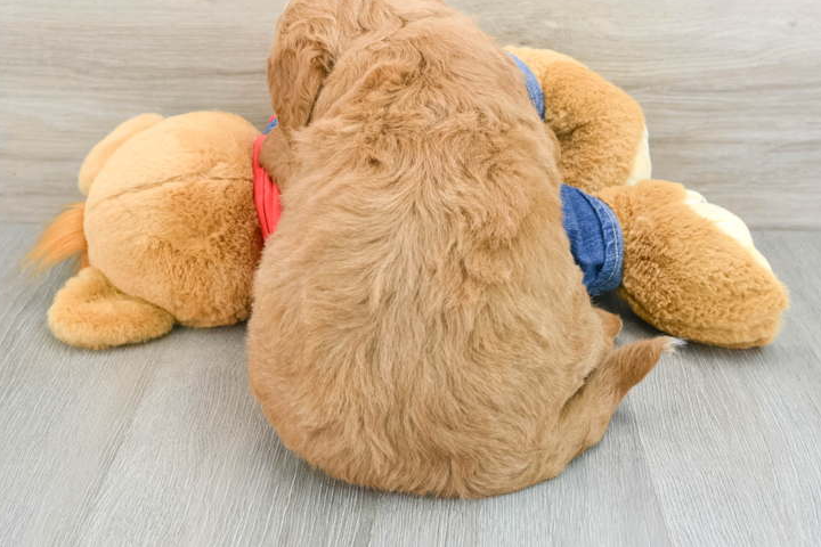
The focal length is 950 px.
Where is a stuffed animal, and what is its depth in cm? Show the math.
Location: (222, 218)
Opposite edges: (46, 229), (741, 223)
Apparent size = √((741 − 46)² + (229 − 223)²) = 695 px
Physical size ≈ 43.8 cm
Distance = focal length × physical size ÷ apparent size = 950 × 43.8 ÷ 695 = 59.9 cm
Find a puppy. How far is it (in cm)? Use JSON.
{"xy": [421, 258], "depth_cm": 44.8}
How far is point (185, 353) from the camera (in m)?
0.604
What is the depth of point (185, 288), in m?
0.596
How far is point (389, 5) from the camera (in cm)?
50.2
